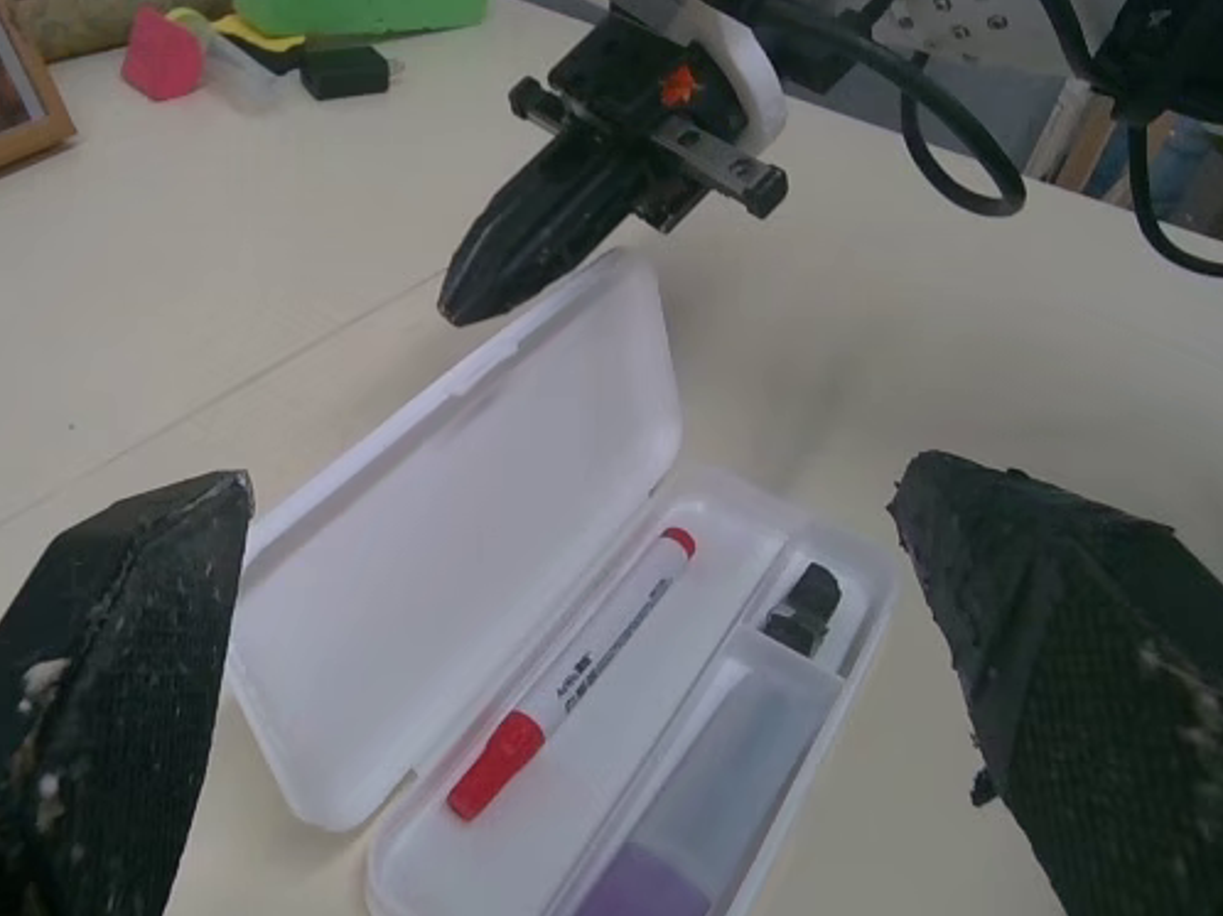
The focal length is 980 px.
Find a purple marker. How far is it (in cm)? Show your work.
Location: (683, 858)
Edge pixels: (646, 811), (738, 873)
Apparent size = sqrt((738 - 646)^2 + (873 - 811)^2) = 111 px
Physical size: about 2.8 cm
Depth = focal length * physical size / apparent size = 980 * 2.8 / 111 = 24.7 cm
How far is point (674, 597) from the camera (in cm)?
32.6
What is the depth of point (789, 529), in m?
0.354
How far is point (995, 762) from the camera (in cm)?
8.4
